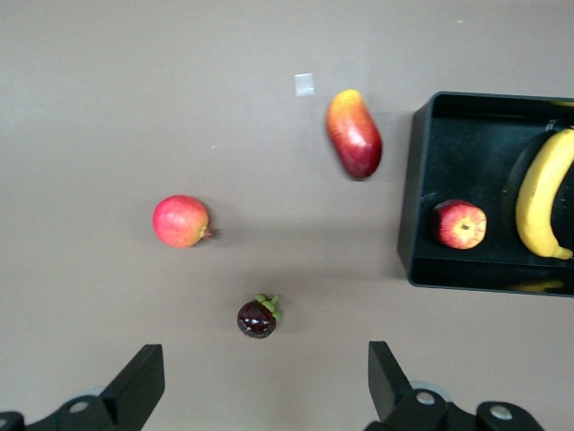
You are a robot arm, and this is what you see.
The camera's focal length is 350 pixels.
Which direction, right or left, would a camera pan that heads away from the banana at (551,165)?
[A] left [B] right
[A] left
Suppose the elongated red-yellow fruit at (352,127) got nudged directly away from the apple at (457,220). Would it move to the right or left in the image?
[A] right [B] left
[B] left
If the picture were rotated 90 degrees to the right, would the apple sit below or above the banana?
[A] below [B] above
[B] above
Would a coin placed midway between the elongated red-yellow fruit at (352,127) and the red fruit at (180,220) be on the right of the red fruit at (180,220) in the photo?
[A] no [B] yes
[B] yes
